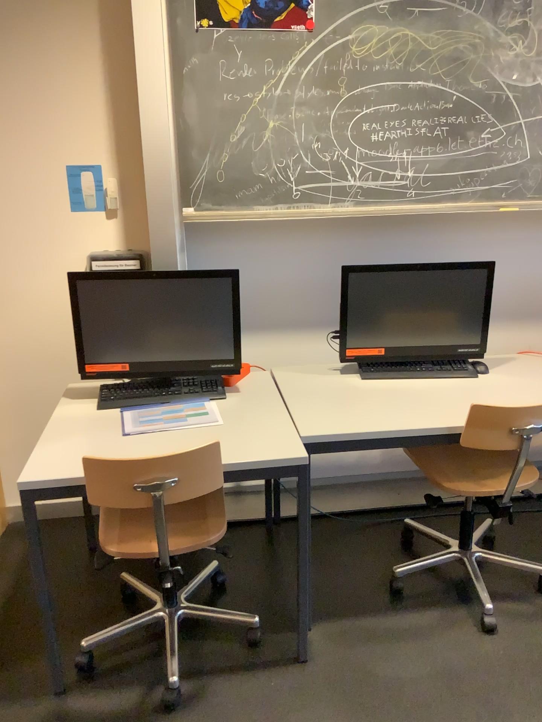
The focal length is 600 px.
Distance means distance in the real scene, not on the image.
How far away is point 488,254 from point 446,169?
55cm

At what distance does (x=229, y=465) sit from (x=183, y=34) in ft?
4.90

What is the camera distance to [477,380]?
230 cm

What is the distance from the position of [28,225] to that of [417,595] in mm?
2072

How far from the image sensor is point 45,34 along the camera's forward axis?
225 centimetres

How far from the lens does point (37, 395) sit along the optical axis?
2.62 meters

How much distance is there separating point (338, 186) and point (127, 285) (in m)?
0.89

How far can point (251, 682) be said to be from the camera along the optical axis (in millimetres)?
1854

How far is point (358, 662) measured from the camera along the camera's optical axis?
191 cm

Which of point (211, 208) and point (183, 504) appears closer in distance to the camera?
point (183, 504)

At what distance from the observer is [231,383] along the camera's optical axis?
2.26 metres

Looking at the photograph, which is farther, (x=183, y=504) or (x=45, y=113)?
(x=45, y=113)

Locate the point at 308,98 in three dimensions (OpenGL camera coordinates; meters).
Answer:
(0.14, 0.93, -2.20)

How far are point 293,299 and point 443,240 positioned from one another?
28.2 inches

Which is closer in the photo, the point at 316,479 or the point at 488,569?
the point at 488,569

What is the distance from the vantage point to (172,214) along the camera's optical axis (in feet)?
7.34

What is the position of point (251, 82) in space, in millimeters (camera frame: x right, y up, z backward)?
(-67, 975, -2158)

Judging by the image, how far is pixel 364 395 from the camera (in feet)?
7.11

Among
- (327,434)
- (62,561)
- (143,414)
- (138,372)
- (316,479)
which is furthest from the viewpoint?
(316,479)

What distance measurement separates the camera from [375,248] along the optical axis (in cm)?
263

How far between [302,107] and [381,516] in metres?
1.74

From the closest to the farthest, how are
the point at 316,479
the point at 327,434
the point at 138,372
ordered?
the point at 327,434 < the point at 138,372 < the point at 316,479

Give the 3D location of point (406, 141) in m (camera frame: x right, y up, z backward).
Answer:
(0.52, 0.81, -2.29)
